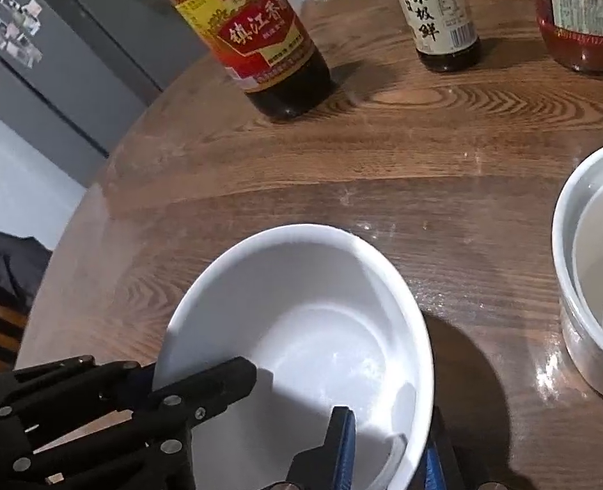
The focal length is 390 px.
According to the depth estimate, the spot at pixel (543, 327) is 132 mm from the camera.
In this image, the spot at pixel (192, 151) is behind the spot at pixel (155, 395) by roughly 224 mm.
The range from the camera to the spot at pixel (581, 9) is 148 mm.
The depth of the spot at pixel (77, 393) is 135 mm.
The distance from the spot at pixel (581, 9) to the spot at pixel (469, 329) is 189 mm.
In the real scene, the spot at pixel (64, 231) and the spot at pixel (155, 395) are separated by 442 mm, point to point.
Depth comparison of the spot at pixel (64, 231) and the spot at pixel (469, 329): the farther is the spot at pixel (64, 231).
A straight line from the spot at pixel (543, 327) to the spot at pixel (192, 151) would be 323 mm long.
